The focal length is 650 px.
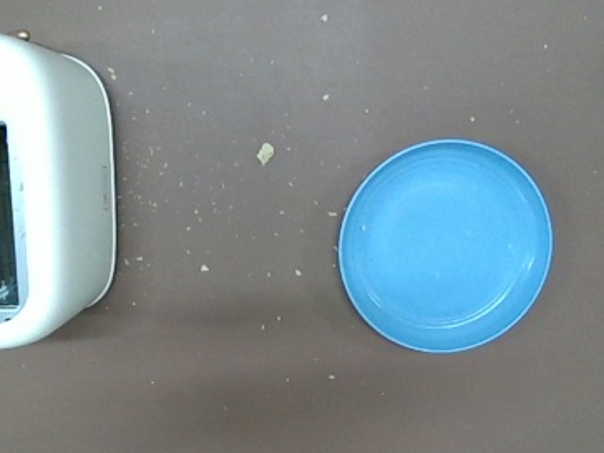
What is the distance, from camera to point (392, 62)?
0.594 m

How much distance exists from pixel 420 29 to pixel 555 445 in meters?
0.431

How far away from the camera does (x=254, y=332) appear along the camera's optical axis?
61.9 cm

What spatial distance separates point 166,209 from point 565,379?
0.425 meters

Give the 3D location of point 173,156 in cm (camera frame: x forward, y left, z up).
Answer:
(59.6, 11.9, 6.4)

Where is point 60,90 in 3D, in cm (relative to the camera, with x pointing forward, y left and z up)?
(45.7, 17.2, 9.6)

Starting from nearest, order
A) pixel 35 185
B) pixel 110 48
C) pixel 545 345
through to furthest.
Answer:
pixel 35 185 → pixel 110 48 → pixel 545 345

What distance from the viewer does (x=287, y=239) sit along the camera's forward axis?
0.610m

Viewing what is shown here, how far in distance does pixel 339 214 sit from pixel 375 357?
0.477 feet

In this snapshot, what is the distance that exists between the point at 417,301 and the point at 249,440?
217 millimetres

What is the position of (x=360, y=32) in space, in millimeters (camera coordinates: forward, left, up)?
(590, -53, 174)

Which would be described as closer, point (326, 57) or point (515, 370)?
point (326, 57)

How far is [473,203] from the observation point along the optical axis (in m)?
0.608

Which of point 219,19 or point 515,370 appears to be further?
point 515,370

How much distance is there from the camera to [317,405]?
63.0cm

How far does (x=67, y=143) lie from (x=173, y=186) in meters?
0.150

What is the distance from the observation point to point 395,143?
603mm

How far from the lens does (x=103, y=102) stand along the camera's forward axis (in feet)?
1.854

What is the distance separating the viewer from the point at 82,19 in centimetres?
57.8

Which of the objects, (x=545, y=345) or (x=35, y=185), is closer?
(x=35, y=185)

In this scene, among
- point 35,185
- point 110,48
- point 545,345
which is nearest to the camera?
point 35,185

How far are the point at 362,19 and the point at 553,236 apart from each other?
0.272 m

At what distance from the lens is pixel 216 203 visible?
1.977 feet
